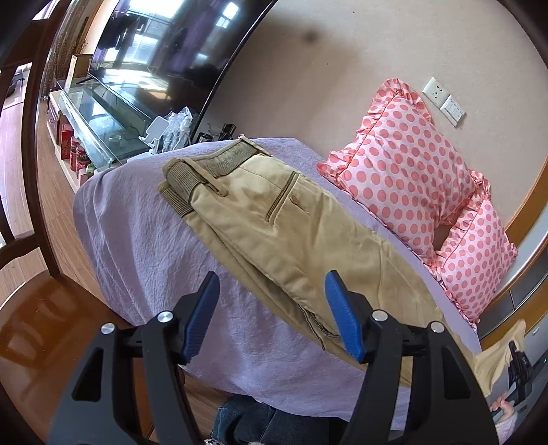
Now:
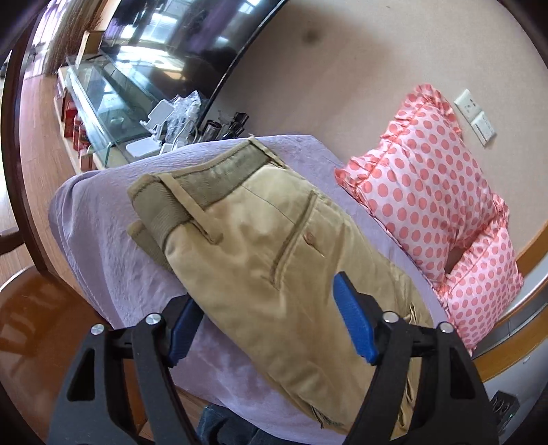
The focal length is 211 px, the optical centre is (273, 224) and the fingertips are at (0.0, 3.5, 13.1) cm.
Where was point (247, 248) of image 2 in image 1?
[247, 199]
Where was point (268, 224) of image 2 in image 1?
[262, 188]
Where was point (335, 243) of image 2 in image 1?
[316, 205]
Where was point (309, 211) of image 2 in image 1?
[292, 182]
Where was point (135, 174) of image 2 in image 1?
[160, 161]
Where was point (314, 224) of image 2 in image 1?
[297, 191]
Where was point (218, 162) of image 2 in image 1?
[219, 153]
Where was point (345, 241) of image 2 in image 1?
[324, 205]
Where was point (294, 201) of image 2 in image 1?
[279, 175]
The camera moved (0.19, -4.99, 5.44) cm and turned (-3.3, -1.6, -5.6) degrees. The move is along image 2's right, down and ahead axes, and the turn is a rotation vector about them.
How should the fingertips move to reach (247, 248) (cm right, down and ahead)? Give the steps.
In image 1: (247, 199)
Lens distortion: small
Without the rotation = (247, 199) rotated by (3.3, 1.6, 5.6) degrees = (256, 185)
Disparity in y = 185 - 248 = -63 px
Pixels from centre = 185 - 224 = -39 px
Depth = (focal length × move down - pixels from centre × move ahead) / disparity = (211 × (-4.99) - (-39) × 5.44) / (-63) = (-1052.89 - (-212.16)) / (-63) = -840.73 / (-63) = 13.3 cm
Right of the camera = (x - centre x) × depth / focal length = (247 - 273) × 13.3 / 211 = -1.6 cm
Down from the camera = (y - centre y) × depth / focal length = (248 - 224) × 13.3 / 211 = 1.5 cm
From the fingertips = (right, down, depth) - fingertips = (-1.6, 1.5, 13.3) - (0.0, 3.5, 13.1) = (-1.6, -2.0, 0.2) cm
Would closing now pinch that exact spot? maybe
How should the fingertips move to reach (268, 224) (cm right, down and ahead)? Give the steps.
In image 1: (262, 188)
Lens distortion: small
Without the rotation = (262, 188) rotated by (3.3, 1.6, 5.6) degrees = (272, 175)
Disparity in y = 175 - 224 = -49 px
Pixels from centre = 175 - 224 = -49 px
Depth = (focal length × move down - pixels from centre × move ahead) / disparity = (211 × (-4.99) - (-49) × 5.44) / (-49) = (-1052.89 - (-266.56)) / (-49) = -786.33 / (-49) = 16.0 cm
Right of the camera = (x - centre x) × depth / focal length = (268 - 273) × 16.0 / 211 = -0.4 cm
Down from the camera = (y - centre y) × depth / focal length = (224 - 224) × 16.0 / 211 = 0.0 cm
From the fingertips = (right, down, depth) - fingertips = (-0.4, 0.0, 16.0) - (0.0, 3.5, 13.1) = (-0.4, -3.5, 2.9) cm
Would closing now pinch that exact spot? no
